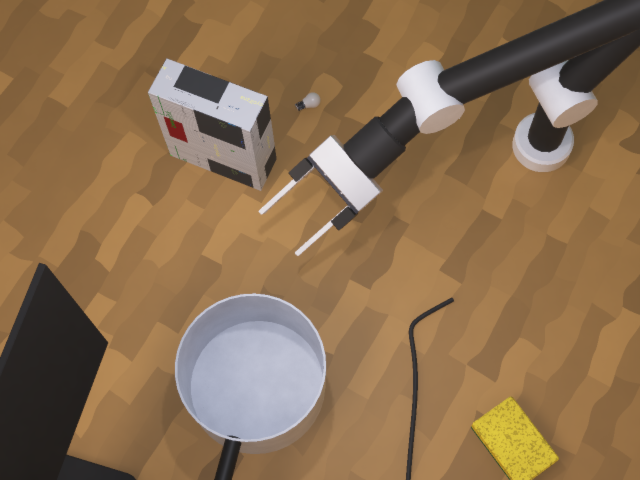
Query: What's the range from the camera to the box @ (x=214, y=123)? I need it in meters.
Result: 1.44
Query: Depth estimate for the pot @ (x=251, y=375), please. I need it in meters.
Result: 1.50
Query: Along the viewing direction, how far away is the bulb @ (x=308, y=102)? I need it in meters.
Result: 1.64
Query: How far does the camera sit from pixel (x=189, y=340)? I need it in meters.
Result: 1.44
Query: Can you tell how far the sponge @ (x=514, y=441) is from the camera? I need it in meters.
Result: 1.44
Query: how far away is pixel (x=237, y=135) from the camera in this shot
I need it in meters.
Result: 1.45
